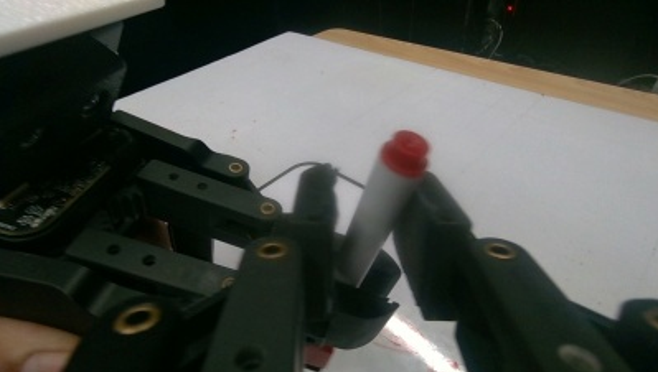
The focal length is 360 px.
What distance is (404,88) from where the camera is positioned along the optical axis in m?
0.387

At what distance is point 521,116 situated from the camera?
321mm

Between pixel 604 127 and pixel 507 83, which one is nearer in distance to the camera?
pixel 604 127

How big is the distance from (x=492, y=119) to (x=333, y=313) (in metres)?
0.284

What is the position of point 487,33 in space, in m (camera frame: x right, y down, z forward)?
(0.743, -0.716, 1.656)

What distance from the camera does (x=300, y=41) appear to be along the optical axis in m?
0.535

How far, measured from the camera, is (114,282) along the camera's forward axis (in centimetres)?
9.6

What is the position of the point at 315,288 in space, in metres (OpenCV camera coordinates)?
(-0.003, 0.020, 0.071)

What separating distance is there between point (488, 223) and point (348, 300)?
0.162 m

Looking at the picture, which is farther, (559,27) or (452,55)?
(559,27)

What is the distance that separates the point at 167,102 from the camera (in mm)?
424

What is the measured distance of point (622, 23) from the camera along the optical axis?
49.84 inches

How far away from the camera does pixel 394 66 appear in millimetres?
432

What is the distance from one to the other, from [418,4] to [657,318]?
148.0cm

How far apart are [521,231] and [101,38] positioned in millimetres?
232

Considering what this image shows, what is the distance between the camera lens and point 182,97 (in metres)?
0.428

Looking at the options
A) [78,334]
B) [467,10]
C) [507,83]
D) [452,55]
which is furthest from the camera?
[467,10]

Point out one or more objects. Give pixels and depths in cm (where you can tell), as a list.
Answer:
- red plug [404,153]
- marker [381,211]: 8.6 cm
